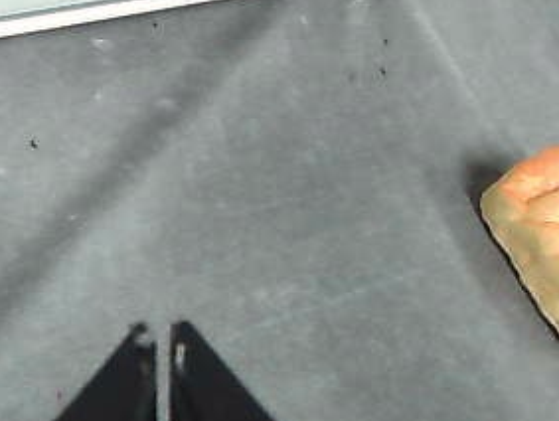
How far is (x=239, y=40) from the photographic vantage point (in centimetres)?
46.6

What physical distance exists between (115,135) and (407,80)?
19.1 cm

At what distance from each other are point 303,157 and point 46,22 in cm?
14.7

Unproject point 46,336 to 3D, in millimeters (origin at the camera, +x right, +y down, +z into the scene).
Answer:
(-91, 50, 348)

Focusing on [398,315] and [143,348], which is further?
[398,315]

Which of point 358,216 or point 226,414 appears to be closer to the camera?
point 226,414

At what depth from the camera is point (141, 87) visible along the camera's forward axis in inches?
16.58

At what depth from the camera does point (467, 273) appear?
476 mm

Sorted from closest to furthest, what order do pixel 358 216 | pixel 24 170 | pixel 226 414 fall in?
1. pixel 226 414
2. pixel 24 170
3. pixel 358 216

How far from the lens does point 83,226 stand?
37.5 centimetres

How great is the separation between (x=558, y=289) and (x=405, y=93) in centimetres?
13.0

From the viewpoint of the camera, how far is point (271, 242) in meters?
0.42

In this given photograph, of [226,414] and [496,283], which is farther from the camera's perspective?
[496,283]

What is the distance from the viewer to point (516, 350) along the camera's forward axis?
18.49 inches

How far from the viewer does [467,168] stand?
1.672 ft

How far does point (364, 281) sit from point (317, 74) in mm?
117

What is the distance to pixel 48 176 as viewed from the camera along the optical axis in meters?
0.38

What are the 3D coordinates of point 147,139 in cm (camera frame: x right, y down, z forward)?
(-6.1, -3.3, 41.1)

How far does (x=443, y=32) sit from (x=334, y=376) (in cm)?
24.2

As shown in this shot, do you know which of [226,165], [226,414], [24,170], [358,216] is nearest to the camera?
[226,414]

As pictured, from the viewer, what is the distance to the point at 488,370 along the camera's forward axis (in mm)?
456

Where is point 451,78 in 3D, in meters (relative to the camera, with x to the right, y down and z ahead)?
(0.100, -0.078, 0.537)

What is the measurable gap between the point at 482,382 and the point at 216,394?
1.218ft
